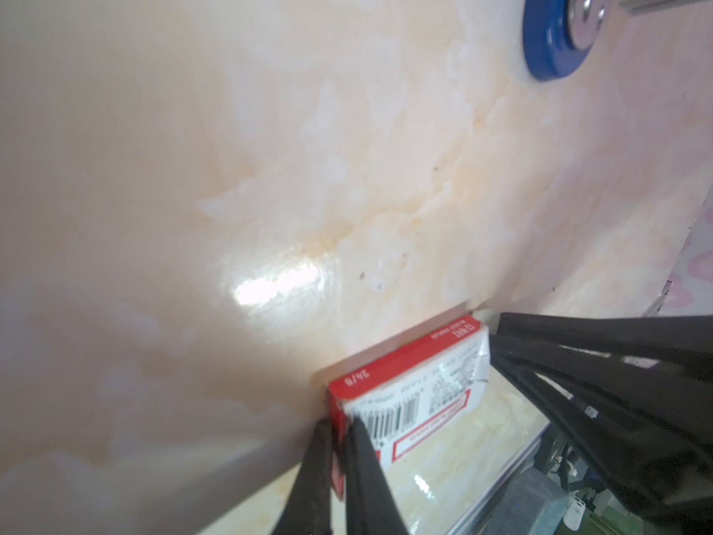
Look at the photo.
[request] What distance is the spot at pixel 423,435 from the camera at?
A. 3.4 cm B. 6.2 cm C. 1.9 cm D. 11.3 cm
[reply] D. 11.3 cm
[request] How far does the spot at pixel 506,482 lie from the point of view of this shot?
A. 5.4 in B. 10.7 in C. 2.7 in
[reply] B. 10.7 in
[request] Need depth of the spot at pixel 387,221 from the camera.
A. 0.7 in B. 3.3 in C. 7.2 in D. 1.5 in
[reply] B. 3.3 in
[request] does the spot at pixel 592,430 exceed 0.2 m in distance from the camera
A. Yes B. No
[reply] B. No
